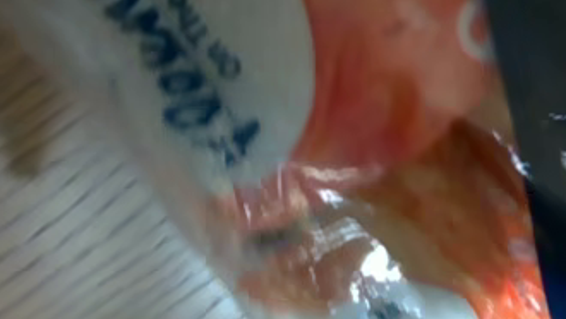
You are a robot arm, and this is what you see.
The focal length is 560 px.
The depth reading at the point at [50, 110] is 11.7 cm.
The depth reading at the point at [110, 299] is 14.3 cm.
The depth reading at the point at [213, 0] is 11.0 cm.
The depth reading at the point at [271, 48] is 11.7 cm.
